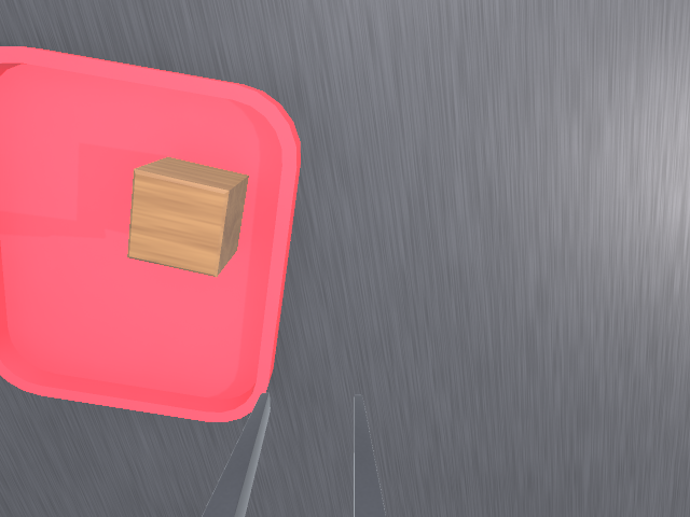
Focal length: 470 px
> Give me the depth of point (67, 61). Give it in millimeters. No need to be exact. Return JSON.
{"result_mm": 200}
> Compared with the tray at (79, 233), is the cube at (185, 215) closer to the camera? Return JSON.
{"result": true}
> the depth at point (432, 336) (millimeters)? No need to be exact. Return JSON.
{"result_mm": 255}
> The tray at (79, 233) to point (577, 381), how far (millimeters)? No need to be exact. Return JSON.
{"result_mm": 275}
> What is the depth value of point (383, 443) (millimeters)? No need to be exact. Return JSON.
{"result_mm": 280}
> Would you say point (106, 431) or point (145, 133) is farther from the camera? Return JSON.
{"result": "point (106, 431)"}
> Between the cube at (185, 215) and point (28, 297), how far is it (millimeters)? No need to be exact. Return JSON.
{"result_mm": 124}
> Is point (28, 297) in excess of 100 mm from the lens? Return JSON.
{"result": true}
